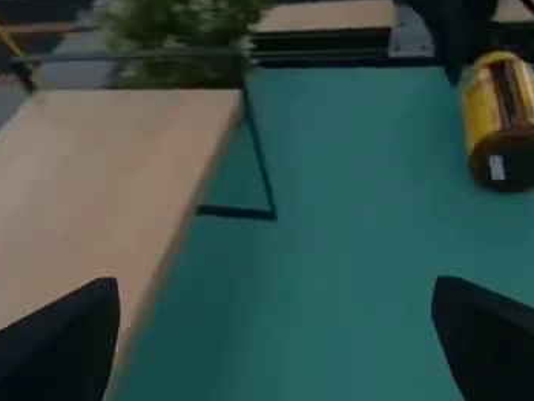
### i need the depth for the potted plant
426mm

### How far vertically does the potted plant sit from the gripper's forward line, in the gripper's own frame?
83mm up

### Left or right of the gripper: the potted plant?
left

